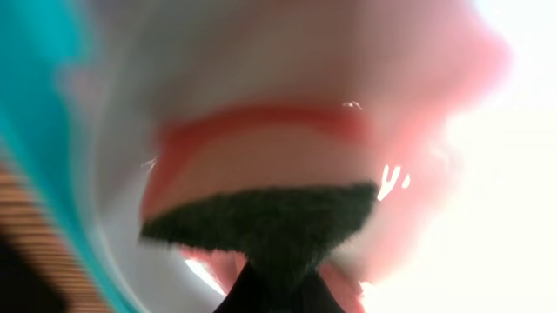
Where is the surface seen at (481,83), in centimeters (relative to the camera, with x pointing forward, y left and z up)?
(7.0, -5.0, 1.9)

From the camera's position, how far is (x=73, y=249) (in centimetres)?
12.1

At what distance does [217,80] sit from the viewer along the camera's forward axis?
7.7cm

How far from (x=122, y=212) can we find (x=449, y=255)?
0.113 m

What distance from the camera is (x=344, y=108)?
0.079 meters

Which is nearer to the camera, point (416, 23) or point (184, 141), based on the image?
point (416, 23)

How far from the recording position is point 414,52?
69 mm

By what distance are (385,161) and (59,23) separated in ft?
0.306

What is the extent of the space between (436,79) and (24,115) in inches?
4.25

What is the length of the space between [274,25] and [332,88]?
0.072ft

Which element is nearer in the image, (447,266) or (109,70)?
(109,70)

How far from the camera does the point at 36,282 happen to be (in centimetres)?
12.9

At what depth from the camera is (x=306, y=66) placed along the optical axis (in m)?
0.074

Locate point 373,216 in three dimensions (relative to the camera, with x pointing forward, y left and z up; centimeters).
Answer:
(9.2, -3.1, -1.9)

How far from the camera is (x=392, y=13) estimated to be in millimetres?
66

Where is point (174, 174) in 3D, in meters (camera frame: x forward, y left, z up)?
(0.089, 0.033, -0.005)

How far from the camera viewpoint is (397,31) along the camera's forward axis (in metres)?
0.067

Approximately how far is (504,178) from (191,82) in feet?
0.304

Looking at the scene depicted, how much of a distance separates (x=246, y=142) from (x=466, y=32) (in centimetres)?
6.1

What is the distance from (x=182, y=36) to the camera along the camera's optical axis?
0.071 meters
